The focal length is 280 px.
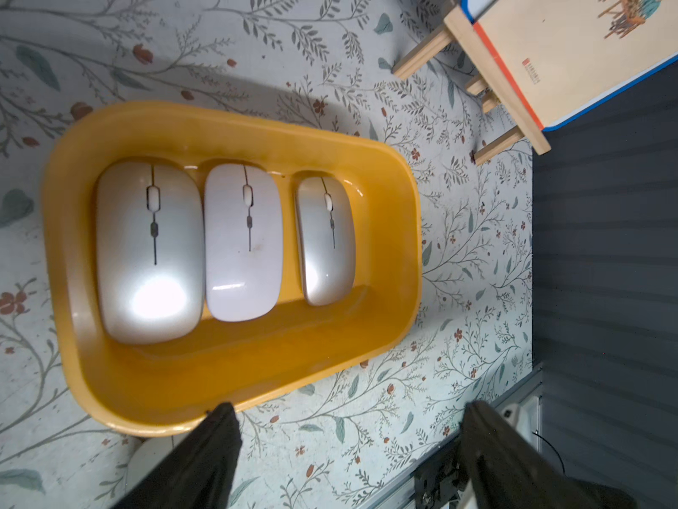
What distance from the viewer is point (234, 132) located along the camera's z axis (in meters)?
0.174

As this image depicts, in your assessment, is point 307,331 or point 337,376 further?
point 337,376

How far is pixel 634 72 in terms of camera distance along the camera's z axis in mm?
279

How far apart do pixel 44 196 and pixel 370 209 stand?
0.756 ft

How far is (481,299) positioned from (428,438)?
0.674 ft

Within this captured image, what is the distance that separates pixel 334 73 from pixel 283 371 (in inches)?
10.02

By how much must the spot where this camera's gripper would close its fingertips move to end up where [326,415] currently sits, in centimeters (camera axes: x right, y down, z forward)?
(-1.6, 9.9, 18.9)

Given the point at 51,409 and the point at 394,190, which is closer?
the point at 51,409

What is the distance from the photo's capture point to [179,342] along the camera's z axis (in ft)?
0.669

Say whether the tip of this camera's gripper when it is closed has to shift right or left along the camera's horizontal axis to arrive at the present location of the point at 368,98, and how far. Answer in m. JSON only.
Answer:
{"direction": "right", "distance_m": 0.029}

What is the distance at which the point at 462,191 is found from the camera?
40.3cm

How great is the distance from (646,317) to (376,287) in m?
0.503

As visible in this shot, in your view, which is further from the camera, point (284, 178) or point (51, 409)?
point (284, 178)

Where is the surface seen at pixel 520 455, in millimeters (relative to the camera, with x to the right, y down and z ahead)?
(43, 45, 66)

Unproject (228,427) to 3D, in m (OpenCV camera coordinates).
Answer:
(-0.034, 0.050, 0.090)

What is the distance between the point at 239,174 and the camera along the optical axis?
0.685ft

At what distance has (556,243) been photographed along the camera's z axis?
1.812ft

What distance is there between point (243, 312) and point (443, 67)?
0.374 m

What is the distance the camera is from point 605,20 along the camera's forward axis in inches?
9.71

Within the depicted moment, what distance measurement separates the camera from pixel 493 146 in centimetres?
38.7

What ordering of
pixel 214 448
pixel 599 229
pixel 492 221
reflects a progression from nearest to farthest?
1. pixel 214 448
2. pixel 492 221
3. pixel 599 229

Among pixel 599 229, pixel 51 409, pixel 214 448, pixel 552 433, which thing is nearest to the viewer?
pixel 214 448

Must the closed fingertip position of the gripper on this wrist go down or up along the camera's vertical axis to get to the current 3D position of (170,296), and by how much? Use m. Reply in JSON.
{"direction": "up", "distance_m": 0.026}

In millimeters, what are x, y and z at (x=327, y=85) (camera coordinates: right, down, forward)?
(-11, -150, 272)

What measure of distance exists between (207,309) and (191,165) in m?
0.098

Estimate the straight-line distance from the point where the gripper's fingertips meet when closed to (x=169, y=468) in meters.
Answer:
0.051

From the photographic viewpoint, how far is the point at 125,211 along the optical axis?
0.545 ft
